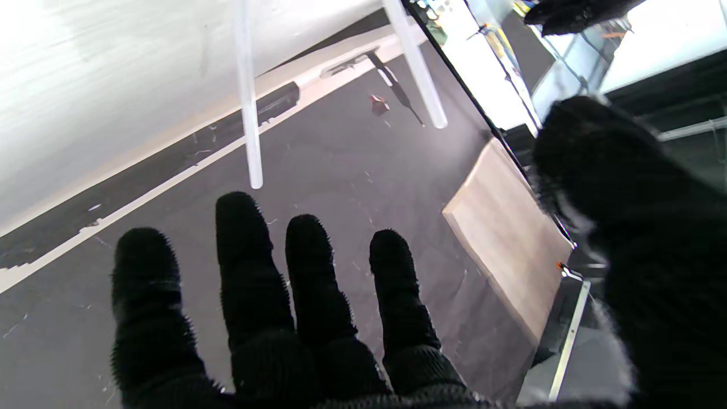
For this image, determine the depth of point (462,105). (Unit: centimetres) It's about 108.1 cm away.
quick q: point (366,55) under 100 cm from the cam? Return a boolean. true
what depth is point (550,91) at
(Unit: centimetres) The camera is 175.4 cm from point (550,91).
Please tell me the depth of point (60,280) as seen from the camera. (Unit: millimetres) The depth is 437 mm.
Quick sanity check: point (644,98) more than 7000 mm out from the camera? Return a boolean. false
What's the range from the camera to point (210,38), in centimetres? I'd estimate 35.4 cm.
